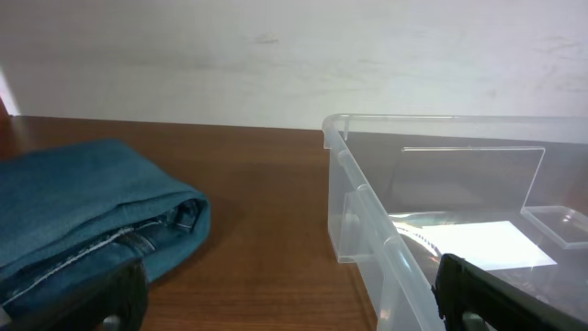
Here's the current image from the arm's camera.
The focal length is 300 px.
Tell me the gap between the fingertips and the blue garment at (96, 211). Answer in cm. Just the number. 25.4
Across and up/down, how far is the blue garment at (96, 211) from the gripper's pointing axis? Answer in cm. left 18.2, down 8.6
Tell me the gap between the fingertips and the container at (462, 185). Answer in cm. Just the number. 36.0
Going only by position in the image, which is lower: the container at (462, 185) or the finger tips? the finger tips
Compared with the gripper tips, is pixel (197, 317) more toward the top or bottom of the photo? bottom
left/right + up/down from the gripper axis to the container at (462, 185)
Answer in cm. right 21.6, down 11.8
